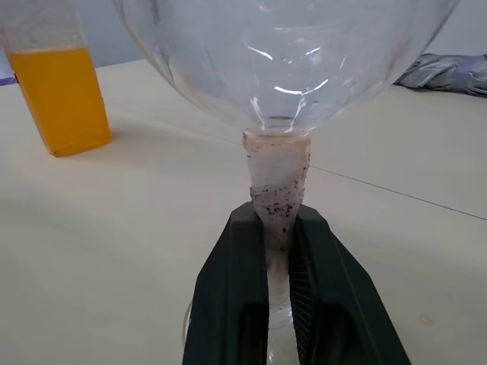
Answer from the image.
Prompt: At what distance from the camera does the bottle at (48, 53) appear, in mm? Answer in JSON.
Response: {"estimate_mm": 226}

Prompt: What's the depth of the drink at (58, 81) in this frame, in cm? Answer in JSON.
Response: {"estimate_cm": 23.8}

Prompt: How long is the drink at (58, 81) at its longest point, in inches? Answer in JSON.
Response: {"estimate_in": 3.4}

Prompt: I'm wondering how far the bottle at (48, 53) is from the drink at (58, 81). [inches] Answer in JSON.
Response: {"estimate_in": 0.8}

